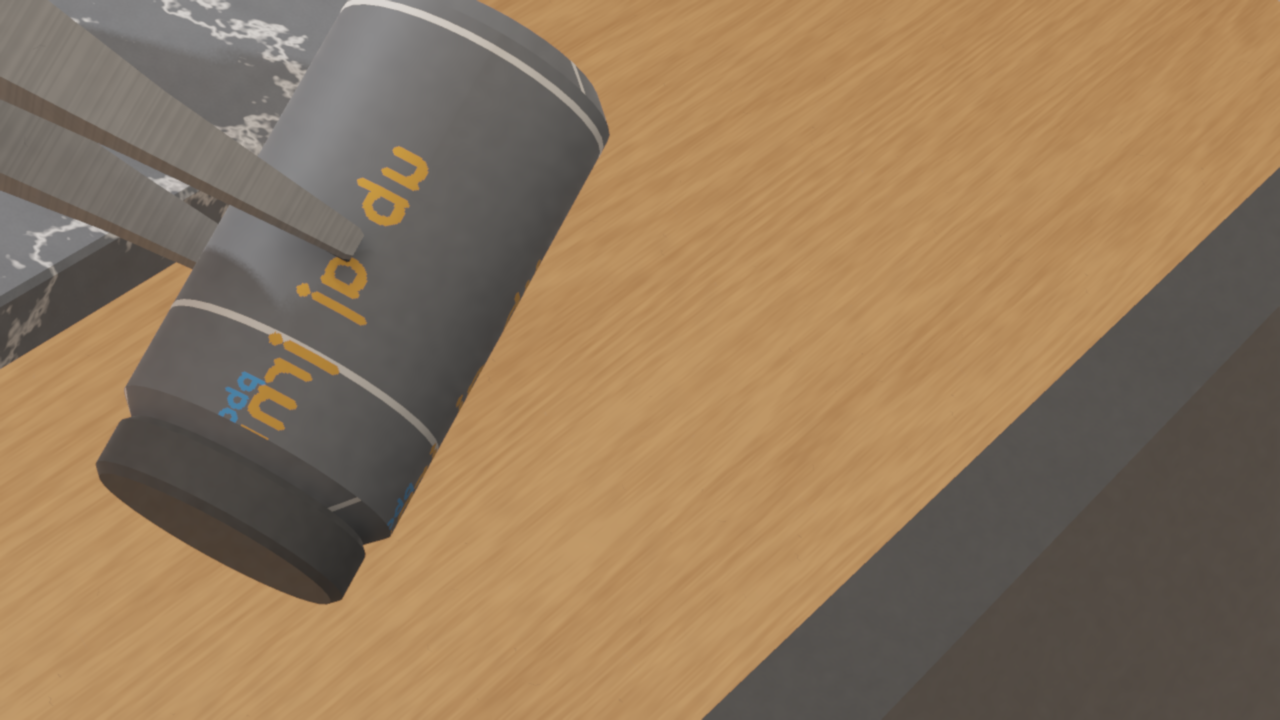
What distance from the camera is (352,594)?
100.04 inches

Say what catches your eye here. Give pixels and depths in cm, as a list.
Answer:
- jar (375, 345): 84.2 cm

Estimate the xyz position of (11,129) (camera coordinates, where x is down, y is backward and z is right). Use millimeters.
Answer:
(-55, -905, -149)

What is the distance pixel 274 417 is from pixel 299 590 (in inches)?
2.09

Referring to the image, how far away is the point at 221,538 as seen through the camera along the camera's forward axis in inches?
33.65

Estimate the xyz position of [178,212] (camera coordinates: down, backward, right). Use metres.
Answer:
(-0.035, -0.909, -0.110)

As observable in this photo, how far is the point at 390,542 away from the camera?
2600 mm

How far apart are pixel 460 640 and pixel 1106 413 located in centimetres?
188.5

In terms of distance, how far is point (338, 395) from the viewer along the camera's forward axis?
2.750ft

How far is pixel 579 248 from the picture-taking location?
2.979 metres

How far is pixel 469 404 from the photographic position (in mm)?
2761

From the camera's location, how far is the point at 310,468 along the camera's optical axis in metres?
0.836

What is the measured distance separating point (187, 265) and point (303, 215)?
90 mm

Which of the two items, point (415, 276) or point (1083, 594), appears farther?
point (415, 276)

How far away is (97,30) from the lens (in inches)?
48.42

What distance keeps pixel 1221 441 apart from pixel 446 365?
0.643 feet

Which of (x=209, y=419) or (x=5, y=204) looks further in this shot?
(x=5, y=204)

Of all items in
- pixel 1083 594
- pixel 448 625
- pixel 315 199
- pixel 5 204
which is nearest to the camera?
pixel 1083 594
